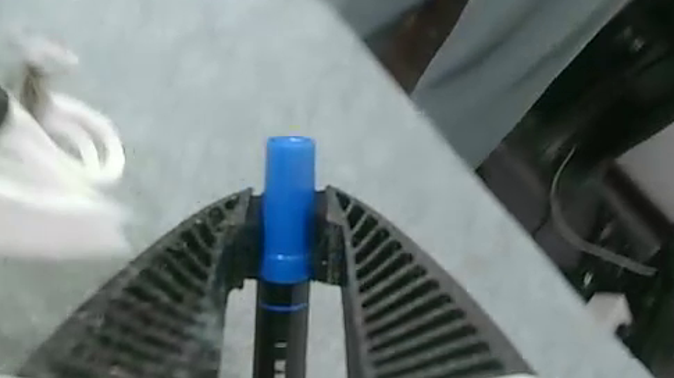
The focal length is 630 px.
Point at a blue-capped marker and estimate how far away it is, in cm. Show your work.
Location: (288, 177)
Edges: (257, 290), (308, 293)
Apparent span = sqrt((308 - 257)**2 + (293 - 290)**2) = 51 px
Physical span ~ 1.1 cm
Depth = focal length * physical span / apparent span = 630 * 1.1 / 51 = 13.6 cm
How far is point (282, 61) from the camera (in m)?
0.547
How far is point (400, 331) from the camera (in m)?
0.093
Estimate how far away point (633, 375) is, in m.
0.508
